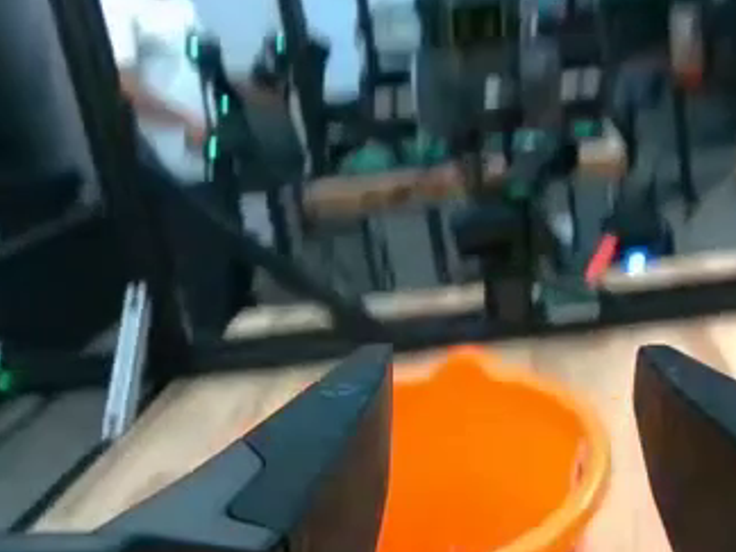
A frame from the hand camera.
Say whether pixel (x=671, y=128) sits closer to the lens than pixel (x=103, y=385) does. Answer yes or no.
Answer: no
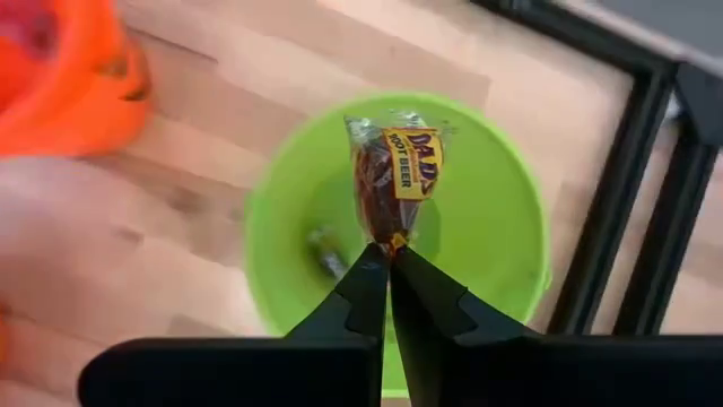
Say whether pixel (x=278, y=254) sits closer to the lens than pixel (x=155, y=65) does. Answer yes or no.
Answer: yes
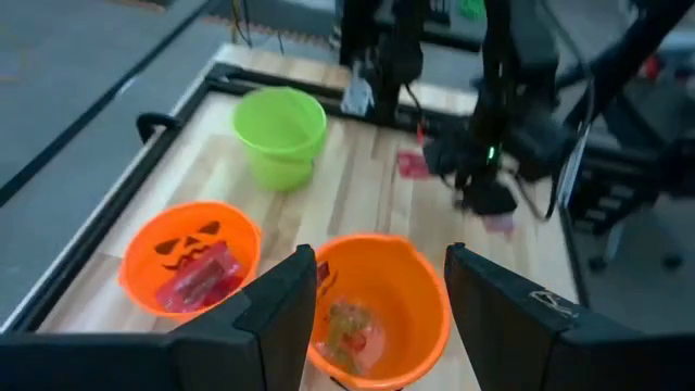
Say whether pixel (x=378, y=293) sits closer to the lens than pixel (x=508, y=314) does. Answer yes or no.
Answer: no
